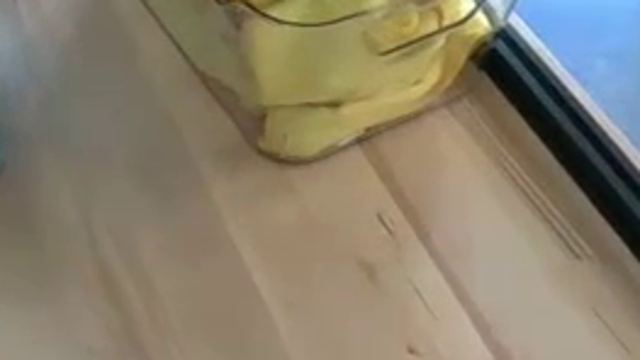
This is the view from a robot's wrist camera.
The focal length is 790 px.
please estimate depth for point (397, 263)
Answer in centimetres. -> Approximately 40.4 centimetres.
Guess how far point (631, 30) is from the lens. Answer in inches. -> Estimated at 74.5 inches.
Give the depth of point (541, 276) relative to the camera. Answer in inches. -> It's roughly 16.0 inches from the lens.
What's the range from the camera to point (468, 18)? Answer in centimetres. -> It's about 42.1 centimetres away.
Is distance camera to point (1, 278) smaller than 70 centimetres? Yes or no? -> Yes
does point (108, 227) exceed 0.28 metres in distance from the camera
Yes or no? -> Yes
